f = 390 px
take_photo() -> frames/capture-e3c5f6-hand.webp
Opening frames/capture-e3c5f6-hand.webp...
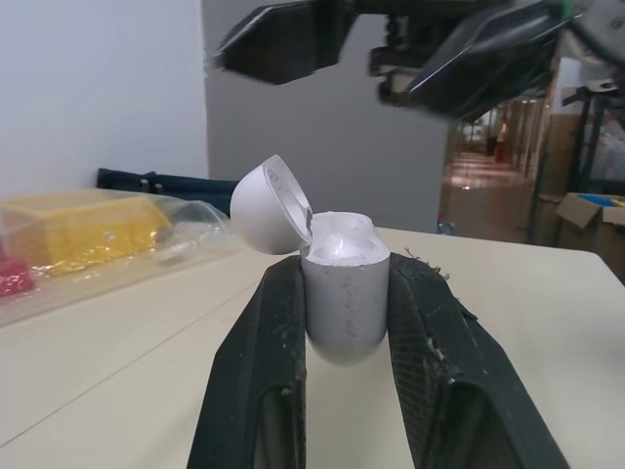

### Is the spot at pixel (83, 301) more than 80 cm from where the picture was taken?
No

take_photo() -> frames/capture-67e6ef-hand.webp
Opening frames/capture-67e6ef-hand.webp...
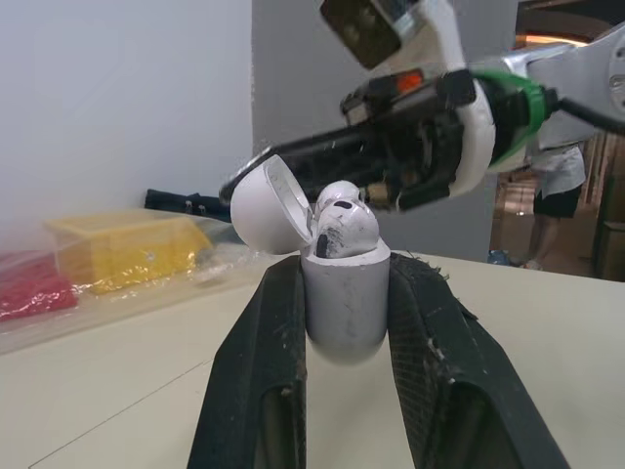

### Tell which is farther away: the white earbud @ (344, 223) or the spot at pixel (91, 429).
Measured from the camera, the farther of the white earbud @ (344, 223) and the spot at pixel (91, 429) is the spot at pixel (91, 429).

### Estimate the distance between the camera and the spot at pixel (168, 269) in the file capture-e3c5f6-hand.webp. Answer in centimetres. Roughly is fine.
Relative to the camera, the spot at pixel (168, 269) in the file capture-e3c5f6-hand.webp sits at a depth of 46 cm.

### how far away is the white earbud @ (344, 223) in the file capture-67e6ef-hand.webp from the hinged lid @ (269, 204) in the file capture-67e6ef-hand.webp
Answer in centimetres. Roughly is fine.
The real-world distance between the hinged lid @ (269, 204) in the file capture-67e6ef-hand.webp and the white earbud @ (344, 223) in the file capture-67e6ef-hand.webp is approximately 2 cm.

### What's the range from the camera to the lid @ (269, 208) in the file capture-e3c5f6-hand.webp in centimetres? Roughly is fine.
The z-distance from the camera to the lid @ (269, 208) in the file capture-e3c5f6-hand.webp is 8 cm.

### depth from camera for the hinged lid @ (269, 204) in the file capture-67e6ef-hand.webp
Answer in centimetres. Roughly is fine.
The depth of the hinged lid @ (269, 204) in the file capture-67e6ef-hand.webp is 9 cm.

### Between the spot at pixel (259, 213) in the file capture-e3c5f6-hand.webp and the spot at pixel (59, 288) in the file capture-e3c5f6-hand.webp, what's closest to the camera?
Between the spot at pixel (259, 213) in the file capture-e3c5f6-hand.webp and the spot at pixel (59, 288) in the file capture-e3c5f6-hand.webp, the lens is nearest to the spot at pixel (259, 213) in the file capture-e3c5f6-hand.webp.

